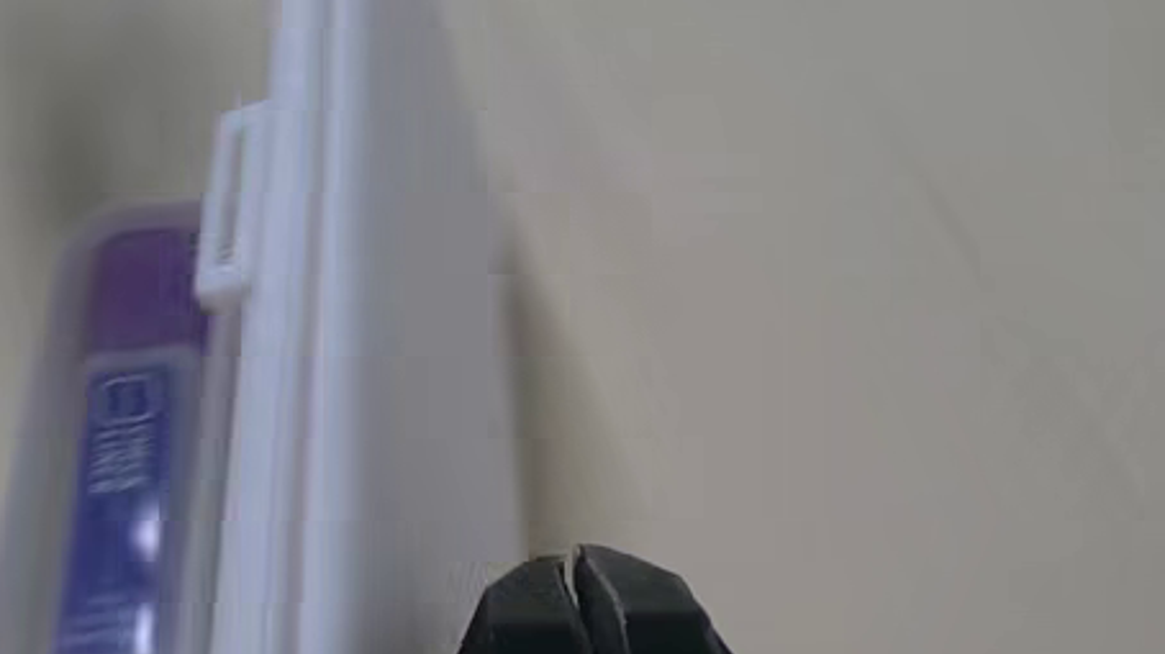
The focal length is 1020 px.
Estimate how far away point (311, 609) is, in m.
0.079
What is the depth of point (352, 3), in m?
0.120
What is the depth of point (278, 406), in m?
0.091
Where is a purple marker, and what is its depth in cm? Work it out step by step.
Location: (103, 639)
Endpoints: (77, 469), (189, 481)
Size in the image = sqrt((189 - 77)**2 + (481 - 469)**2) = 113 px
Real size ~ 2.1 cm
Depth = focal length * real size / size in the image = 1020 * 2.1 / 113 = 19.0 cm
